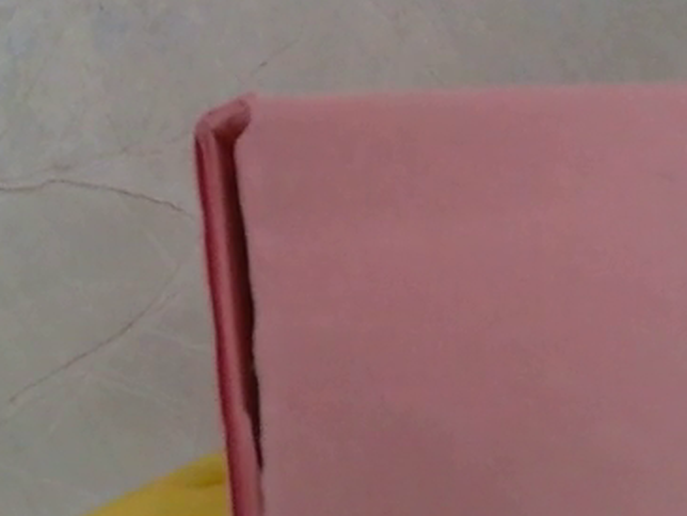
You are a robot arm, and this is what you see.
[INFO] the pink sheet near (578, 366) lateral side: right
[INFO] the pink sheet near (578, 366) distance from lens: 4 centimetres
